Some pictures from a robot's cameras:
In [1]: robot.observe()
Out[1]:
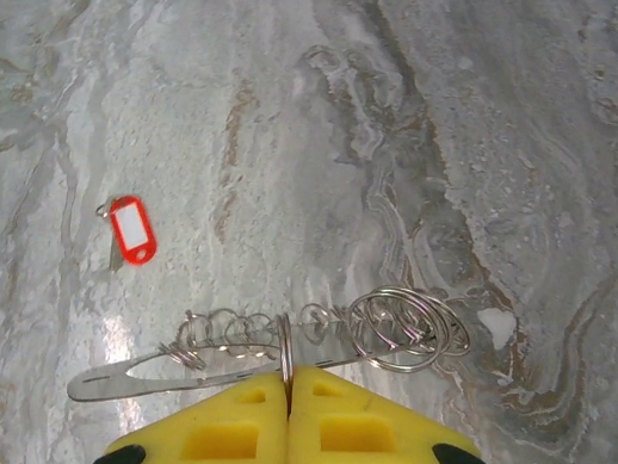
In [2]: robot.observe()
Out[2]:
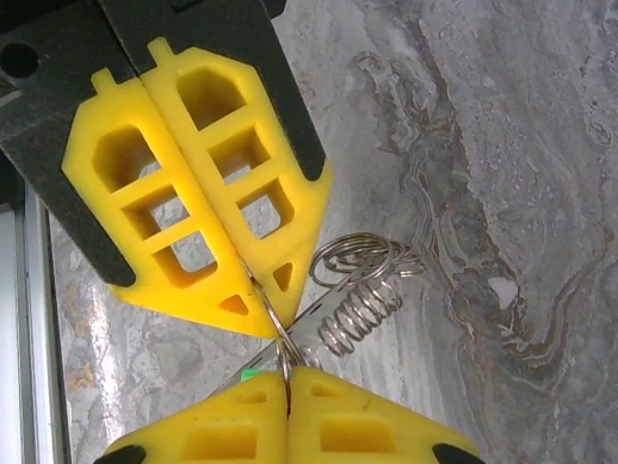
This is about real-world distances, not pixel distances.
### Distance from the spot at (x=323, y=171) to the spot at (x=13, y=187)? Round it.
About 0.32 metres

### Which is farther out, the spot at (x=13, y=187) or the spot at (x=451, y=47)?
The spot at (x=451, y=47)

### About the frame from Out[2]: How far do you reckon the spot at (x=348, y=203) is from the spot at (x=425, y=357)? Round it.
About 0.12 metres

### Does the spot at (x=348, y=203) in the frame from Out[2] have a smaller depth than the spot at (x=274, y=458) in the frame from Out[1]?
No

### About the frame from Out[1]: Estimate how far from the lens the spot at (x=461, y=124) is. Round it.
About 0.30 metres

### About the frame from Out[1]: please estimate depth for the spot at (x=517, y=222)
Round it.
About 0.28 metres

